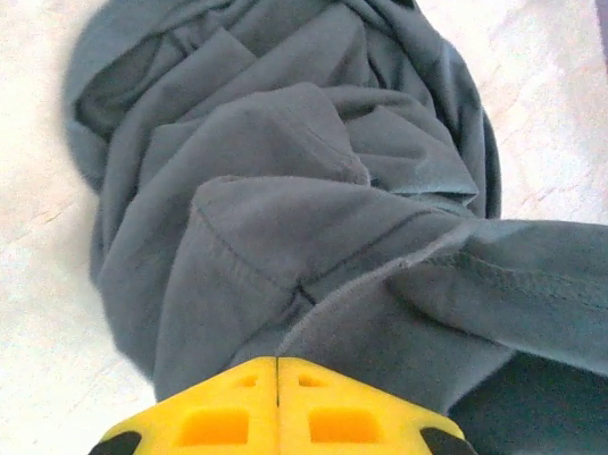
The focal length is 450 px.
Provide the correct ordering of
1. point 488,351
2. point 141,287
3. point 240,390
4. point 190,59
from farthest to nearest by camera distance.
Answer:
point 190,59 > point 141,287 > point 488,351 > point 240,390

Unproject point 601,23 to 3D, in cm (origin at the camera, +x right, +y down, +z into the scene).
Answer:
(37.5, -25.8, 57.5)

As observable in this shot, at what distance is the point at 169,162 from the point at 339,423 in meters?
0.150

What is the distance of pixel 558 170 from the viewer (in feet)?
1.557

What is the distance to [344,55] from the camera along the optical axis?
11.16 inches

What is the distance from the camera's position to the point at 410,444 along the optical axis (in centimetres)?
6.1

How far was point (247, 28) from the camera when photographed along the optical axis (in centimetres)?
24.7

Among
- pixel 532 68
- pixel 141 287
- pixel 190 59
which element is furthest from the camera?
pixel 532 68

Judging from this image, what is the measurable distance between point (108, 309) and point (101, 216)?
5.6 cm

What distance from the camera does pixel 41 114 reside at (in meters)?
0.205

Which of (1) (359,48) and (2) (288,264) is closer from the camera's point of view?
(2) (288,264)

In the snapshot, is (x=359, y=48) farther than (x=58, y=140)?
Yes

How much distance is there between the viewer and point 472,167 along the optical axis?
338mm

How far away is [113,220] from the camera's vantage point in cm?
20.5

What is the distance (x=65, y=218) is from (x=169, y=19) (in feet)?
0.382

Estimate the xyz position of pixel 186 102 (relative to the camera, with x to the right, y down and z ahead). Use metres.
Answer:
(-0.063, -0.067, 0.233)

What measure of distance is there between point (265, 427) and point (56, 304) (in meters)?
0.189

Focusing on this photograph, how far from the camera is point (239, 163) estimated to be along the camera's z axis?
20.0 centimetres

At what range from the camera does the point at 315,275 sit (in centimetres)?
12.5

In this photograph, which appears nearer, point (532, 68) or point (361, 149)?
point (361, 149)

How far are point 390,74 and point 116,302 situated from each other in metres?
0.239

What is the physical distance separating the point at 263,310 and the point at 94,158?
0.137 m

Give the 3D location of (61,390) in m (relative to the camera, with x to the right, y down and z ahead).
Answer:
(-0.121, 0.082, 0.216)
